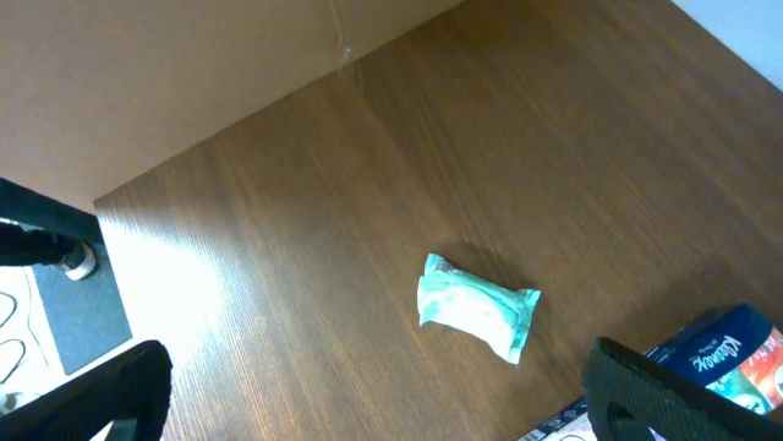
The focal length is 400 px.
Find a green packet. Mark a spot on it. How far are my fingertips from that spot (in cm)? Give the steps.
Where the fingertips would meet: at (388, 362), depth ≈ 9.5 cm
Green packet: at (463, 301), depth ≈ 38.8 cm
Forward = object depth - fingertip depth = 38.8 - 9.5 = 29.3 cm
Right of the fingertips ≈ 7.0 cm
Down from the fingertips ≈ 4.5 cm
Distance = sqrt(forward^2 + right^2 + down^2) = sqrt(29.3^2 + 7.0^2 + 4.5^2) = 30.5 cm
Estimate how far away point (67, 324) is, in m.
1.30
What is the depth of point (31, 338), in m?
1.30
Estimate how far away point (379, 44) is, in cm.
55.6
